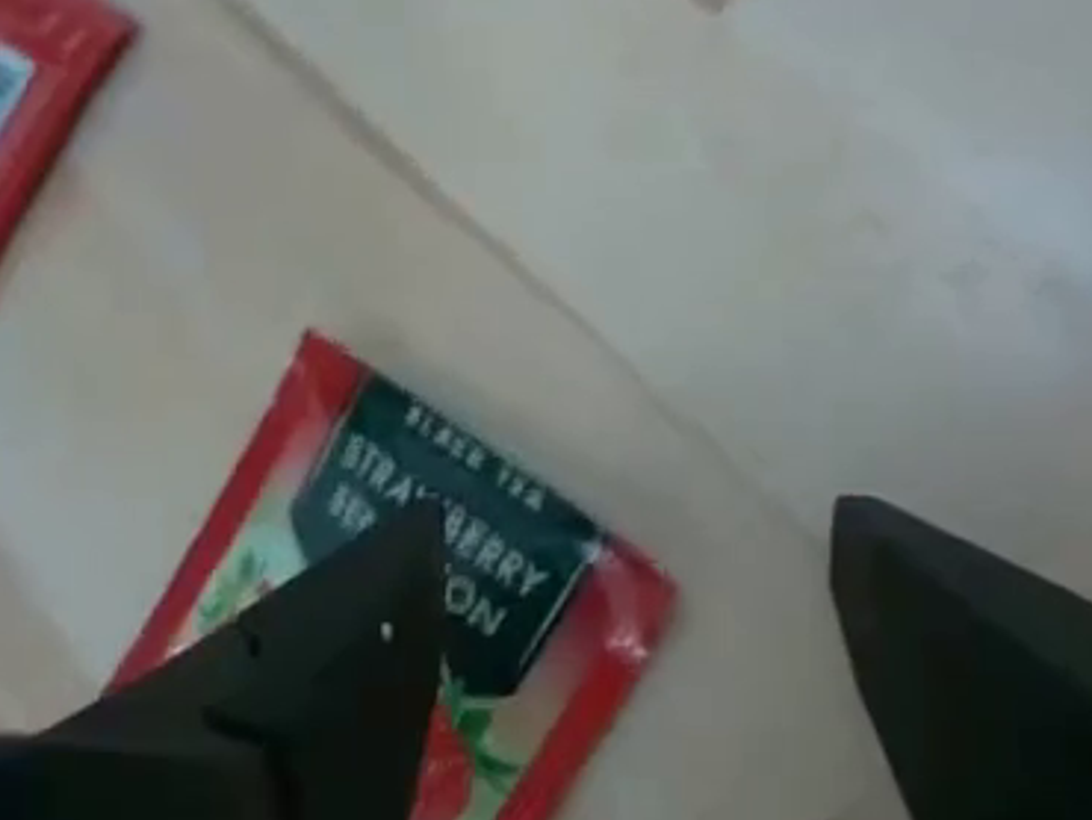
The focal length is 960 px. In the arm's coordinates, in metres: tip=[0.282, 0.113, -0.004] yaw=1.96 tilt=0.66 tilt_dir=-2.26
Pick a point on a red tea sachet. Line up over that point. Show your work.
Red tea sachet: pixel (485, 526)
Spot straight below the gripper: (669, 536)
Offset right in the picture ≈ -0.024 m
Offset up in the picture ≈ 0.001 m
Picture right, in the arm's axes = (cos(yaw), sin(yaw)) = (cos(1.96), sin(1.96)) = (-0.379, 0.925)
Picture up, in the arm's axes = (-sin(yaw), cos(yaw)) = (-0.925, -0.379)
Move = offset right × picture right + offset up × picture up = -0.024 × (-0.379, 0.925) + 0.001 × (-0.925, -0.379) = (0.008, -0.023) m
Goal = tip + move = (0.282, 0.113) + (0.008, -0.023) = (0.290, 0.090) m
Length of the move = √(0.008² + (-0.023)²) = 0.024 m
Lined up before the move (within 0.02 m)? 0.024 ≥ 0.02, so no
